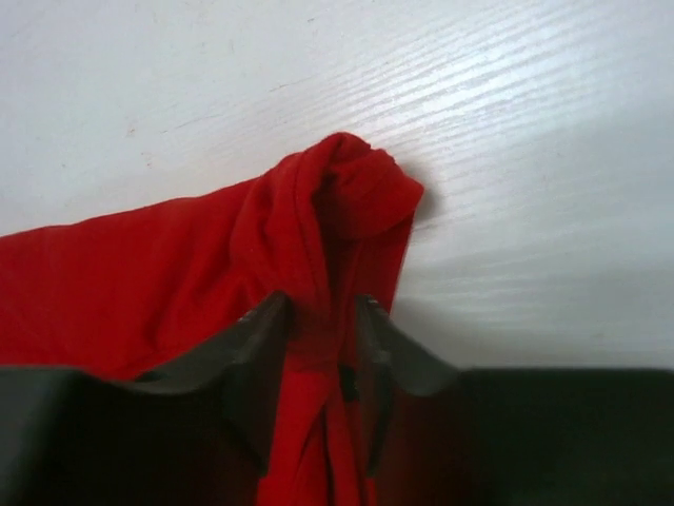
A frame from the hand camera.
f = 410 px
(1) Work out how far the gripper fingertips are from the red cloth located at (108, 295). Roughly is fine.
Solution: 6 inches from the fingertips.
